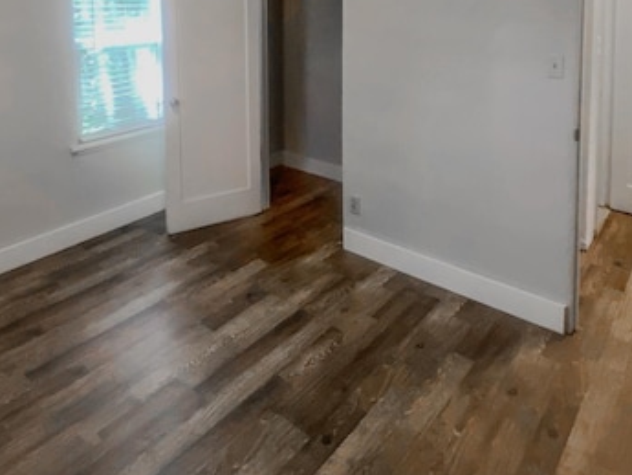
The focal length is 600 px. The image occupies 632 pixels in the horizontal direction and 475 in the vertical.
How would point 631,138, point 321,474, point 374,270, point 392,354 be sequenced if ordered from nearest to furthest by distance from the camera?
point 321,474 < point 392,354 < point 374,270 < point 631,138

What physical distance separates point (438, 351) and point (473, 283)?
0.65 m

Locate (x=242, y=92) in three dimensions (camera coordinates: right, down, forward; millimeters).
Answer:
(-560, -1102, 4461)

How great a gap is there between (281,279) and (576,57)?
196 centimetres

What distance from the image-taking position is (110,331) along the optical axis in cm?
310

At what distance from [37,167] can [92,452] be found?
2.15 m

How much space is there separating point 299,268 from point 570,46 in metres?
1.94

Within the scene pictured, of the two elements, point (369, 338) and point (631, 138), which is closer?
point (369, 338)

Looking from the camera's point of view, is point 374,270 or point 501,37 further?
point 374,270

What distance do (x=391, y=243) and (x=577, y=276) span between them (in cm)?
109

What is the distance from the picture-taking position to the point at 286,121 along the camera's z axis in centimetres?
607

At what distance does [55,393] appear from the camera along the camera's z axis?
2.60m

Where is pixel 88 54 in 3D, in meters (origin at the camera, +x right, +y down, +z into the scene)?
(-1.57, -1.27, 3.91)

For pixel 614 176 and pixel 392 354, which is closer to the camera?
pixel 392 354

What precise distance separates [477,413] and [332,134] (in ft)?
11.5

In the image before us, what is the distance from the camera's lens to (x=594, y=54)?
13.4 ft

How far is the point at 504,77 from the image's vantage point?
3.21 m

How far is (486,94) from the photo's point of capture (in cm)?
330

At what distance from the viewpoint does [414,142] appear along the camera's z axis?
367 cm

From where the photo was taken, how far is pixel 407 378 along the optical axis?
2863 mm

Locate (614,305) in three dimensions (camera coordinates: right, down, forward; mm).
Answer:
(1594, 345, 3613)

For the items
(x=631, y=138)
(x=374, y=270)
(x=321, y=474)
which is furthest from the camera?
(x=631, y=138)

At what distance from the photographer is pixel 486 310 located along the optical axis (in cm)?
351
